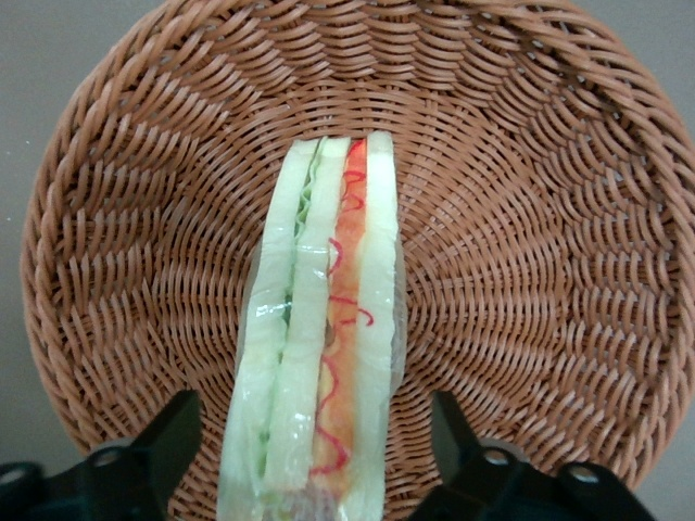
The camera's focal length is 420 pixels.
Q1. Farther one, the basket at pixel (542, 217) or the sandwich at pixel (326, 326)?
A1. basket

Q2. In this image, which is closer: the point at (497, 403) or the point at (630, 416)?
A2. point at (630, 416)

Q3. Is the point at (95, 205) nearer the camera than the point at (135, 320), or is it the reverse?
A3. point at (95, 205)

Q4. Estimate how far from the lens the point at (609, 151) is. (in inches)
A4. 6.8

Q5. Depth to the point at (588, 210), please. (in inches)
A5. 7.7

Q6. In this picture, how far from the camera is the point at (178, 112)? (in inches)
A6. 7.2

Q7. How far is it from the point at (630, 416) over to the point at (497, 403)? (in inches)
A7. 2.4

